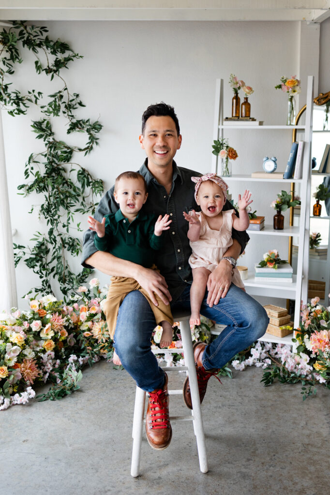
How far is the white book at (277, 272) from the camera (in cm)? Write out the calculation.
Opposite edges: (255, 270), (292, 270)
Actual size ≈ 26.7 cm
Size in the image = 292 - 255 = 37 px
Focal length ≈ 460 px
Distance = focal length × actual size / size in the image = 460 × 26.7 / 37 = 331.9 cm
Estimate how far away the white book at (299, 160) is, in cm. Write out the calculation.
Opposite edges: (301, 141), (297, 179)
Actual size ≈ 25.8 cm
Size in the image = √((301 - 297)² + (179 - 141)²) = 38 px
Distance = focal length × actual size / size in the image = 460 × 25.8 / 38 = 312.3 cm
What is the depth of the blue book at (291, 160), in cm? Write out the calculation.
Opposite edges: (297, 142), (287, 179)
Actual size ≈ 25.7 cm
Size in the image = √((297 - 287)² + (179 - 142)²) = 38 px
Distance = focal length × actual size / size in the image = 460 × 25.7 / 38 = 311.1 cm
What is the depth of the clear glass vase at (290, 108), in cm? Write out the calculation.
Opposite edges: (292, 95), (290, 125)
Actual size ≈ 21.2 cm
Size in the image = √((292 - 290)² + (125 - 95)²) = 30 px
Distance = focal length × actual size / size in the image = 460 × 21.2 / 30 = 325.1 cm
